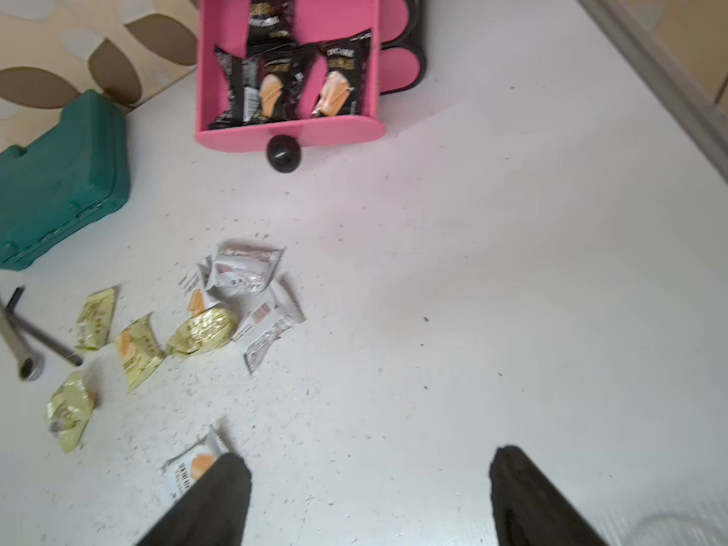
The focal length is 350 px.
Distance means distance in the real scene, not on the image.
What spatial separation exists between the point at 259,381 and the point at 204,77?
0.933 feet

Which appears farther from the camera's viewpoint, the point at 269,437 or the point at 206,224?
the point at 206,224

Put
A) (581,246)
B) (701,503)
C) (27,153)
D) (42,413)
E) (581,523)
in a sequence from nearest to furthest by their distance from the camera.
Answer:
(581,523) → (701,503) → (581,246) → (42,413) → (27,153)

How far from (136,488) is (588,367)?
0.465 m

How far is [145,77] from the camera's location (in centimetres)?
54.4

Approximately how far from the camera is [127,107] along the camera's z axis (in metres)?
0.575

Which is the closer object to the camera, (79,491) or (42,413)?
(79,491)

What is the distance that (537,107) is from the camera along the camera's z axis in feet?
1.208

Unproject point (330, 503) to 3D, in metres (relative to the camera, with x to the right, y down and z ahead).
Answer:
(-0.030, 0.194, 0.313)

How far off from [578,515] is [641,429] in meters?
0.261

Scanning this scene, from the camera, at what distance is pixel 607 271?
30.2cm

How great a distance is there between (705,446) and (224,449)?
406mm

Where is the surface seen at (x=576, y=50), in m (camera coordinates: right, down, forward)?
(0.228, -0.222, 0.375)

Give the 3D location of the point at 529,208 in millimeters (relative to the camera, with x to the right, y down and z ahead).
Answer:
(160, -58, 338)

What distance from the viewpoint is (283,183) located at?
0.444 meters

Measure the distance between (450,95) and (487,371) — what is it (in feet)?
0.950

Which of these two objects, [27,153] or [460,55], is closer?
[460,55]

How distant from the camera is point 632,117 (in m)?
0.336

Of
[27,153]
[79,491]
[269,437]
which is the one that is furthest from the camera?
[27,153]

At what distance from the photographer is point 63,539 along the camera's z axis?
0.387m

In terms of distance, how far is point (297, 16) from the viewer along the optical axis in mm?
313

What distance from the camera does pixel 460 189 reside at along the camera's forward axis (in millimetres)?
366

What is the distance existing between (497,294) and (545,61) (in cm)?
25.2
